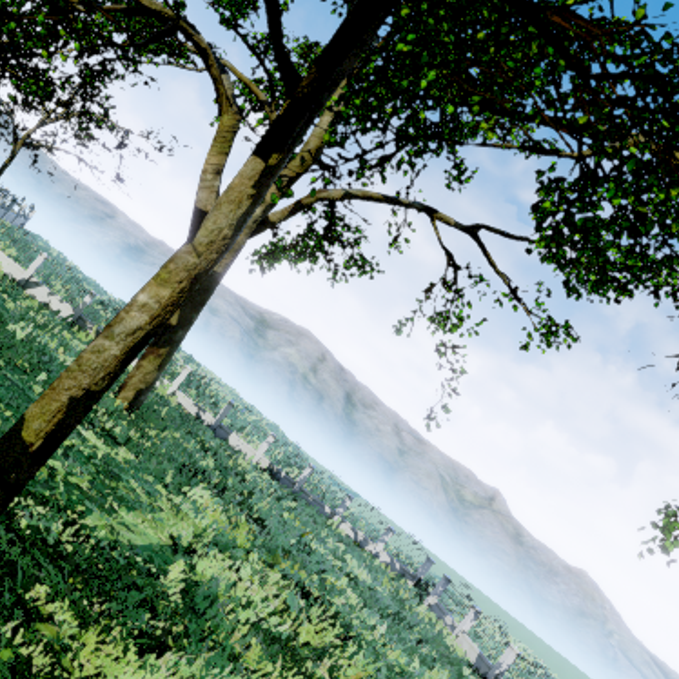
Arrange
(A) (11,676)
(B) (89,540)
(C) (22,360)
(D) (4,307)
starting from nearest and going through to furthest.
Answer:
(A) (11,676), (B) (89,540), (C) (22,360), (D) (4,307)

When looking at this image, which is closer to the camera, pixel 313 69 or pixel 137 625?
pixel 313 69

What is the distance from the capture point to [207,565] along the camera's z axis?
48.7 feet

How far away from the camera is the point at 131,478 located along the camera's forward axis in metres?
16.5

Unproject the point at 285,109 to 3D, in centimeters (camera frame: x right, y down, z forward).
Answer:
(-84, -342, 845)

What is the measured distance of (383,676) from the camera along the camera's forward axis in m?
17.5

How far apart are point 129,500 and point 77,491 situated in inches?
82.8

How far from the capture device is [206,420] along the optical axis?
31997mm

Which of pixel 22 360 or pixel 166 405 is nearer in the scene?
pixel 22 360

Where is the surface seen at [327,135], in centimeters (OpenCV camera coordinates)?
(-31, -425, 1194)

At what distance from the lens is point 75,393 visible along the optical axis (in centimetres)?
776

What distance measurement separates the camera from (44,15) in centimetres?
1048

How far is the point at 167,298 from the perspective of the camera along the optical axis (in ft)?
26.9

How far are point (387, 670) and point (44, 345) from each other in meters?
15.6

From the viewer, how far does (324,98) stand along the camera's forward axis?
921 centimetres

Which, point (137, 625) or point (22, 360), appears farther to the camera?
point (22, 360)

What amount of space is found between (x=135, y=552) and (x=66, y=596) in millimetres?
3518

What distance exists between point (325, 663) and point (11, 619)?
29.7 ft

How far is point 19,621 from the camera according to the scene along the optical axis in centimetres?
781

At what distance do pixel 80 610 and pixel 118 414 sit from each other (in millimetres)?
11264

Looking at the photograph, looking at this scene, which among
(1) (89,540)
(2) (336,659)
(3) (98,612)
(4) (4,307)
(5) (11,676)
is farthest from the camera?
(4) (4,307)

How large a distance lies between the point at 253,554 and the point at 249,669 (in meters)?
7.69

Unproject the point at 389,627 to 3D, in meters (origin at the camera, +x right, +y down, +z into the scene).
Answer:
(1.68, 10.81, 22.89)
